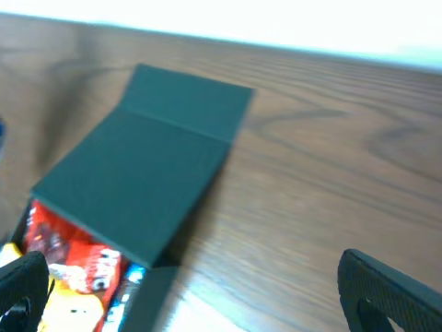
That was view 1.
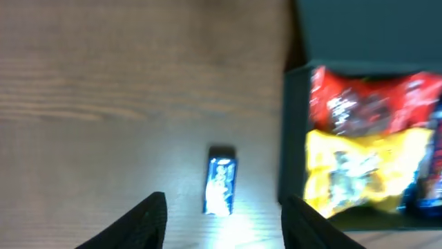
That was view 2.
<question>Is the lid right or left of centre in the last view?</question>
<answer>right</answer>
